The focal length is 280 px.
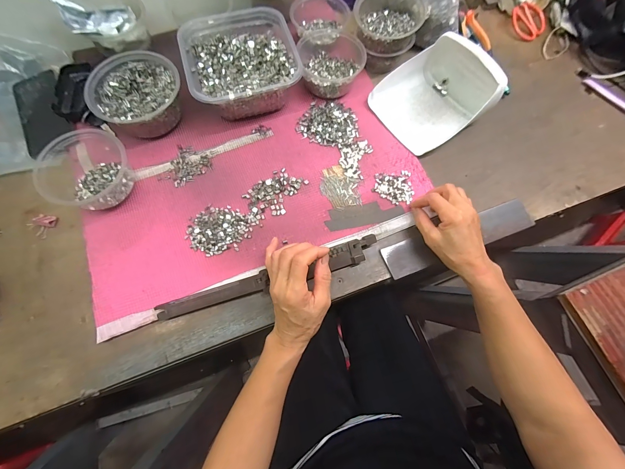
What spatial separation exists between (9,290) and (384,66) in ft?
2.259

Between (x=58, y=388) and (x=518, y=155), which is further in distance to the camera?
(x=518, y=155)

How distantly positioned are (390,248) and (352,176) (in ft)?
0.420

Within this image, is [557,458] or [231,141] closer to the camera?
[557,458]

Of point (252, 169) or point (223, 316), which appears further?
point (252, 169)

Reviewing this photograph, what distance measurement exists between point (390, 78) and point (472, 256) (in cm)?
33.2

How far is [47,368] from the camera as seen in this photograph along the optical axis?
35.9 cm

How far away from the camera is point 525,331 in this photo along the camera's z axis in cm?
34.3

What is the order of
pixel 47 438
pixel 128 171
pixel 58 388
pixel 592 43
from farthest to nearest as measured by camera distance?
pixel 47 438 → pixel 592 43 → pixel 128 171 → pixel 58 388

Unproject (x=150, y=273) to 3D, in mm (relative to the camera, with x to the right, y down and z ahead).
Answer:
(-227, 54, 394)

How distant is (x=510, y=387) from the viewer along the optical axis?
0.347m

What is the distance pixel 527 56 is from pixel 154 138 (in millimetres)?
729

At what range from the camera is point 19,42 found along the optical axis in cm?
46.9

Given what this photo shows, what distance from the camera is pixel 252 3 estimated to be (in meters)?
0.534

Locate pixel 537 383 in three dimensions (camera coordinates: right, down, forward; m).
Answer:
(0.261, 0.172, 0.324)

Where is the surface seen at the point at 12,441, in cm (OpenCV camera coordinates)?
(-90.4, 62.4, 84.5)

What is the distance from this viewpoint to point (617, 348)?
0.417 meters

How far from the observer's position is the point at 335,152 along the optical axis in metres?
0.466

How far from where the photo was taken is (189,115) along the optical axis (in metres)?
0.490

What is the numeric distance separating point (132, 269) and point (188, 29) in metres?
0.383

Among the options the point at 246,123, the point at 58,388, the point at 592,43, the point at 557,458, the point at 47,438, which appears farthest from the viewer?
the point at 47,438

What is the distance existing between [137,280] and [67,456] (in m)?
0.669

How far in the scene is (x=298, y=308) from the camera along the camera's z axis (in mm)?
326
